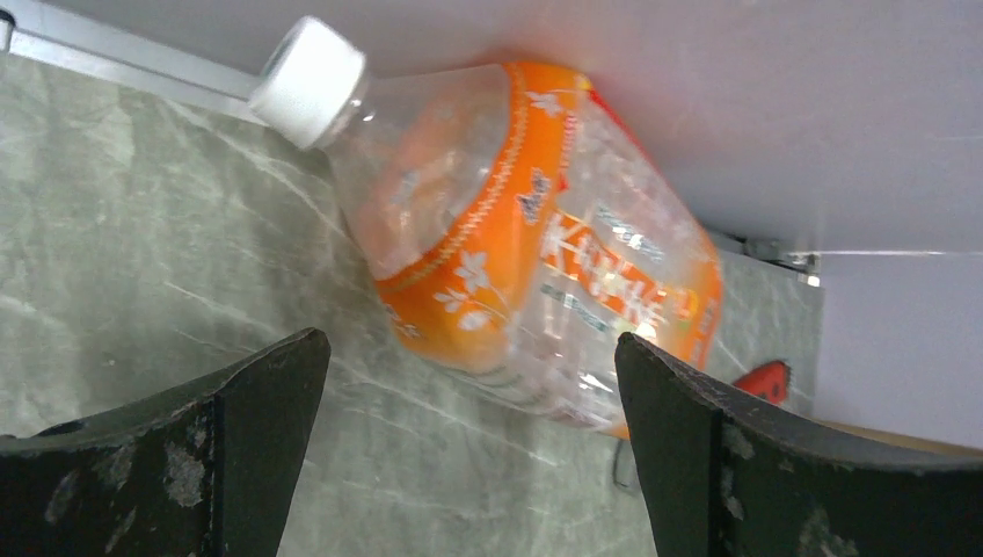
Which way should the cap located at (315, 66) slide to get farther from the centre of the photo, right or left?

left

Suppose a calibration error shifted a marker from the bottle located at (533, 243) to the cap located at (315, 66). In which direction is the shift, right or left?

left

